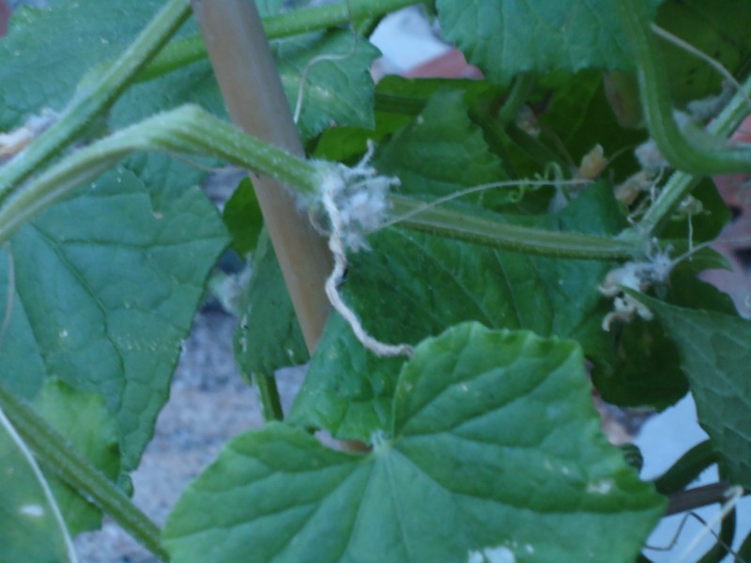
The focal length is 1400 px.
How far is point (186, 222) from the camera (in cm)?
50.8
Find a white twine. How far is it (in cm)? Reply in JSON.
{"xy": [347, 229], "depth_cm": 40.8}
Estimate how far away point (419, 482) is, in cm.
38.7
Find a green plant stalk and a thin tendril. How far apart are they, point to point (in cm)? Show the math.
Green plant stalk: pixel (507, 233), depth ≈ 44.6 cm
Thin tendril: pixel (482, 189), depth ≈ 50.3 cm
Difference in the image plane ≈ 1.8 cm
Depth difference = 50.3 - 44.6 = 5.7 cm
Straight-line distance = √(difference in the image plane² + depth difference²) = √(1.8² + 5.7²) = 6.0 cm
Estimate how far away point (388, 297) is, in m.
0.459
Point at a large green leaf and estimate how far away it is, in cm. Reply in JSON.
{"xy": [409, 314], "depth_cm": 46.1}
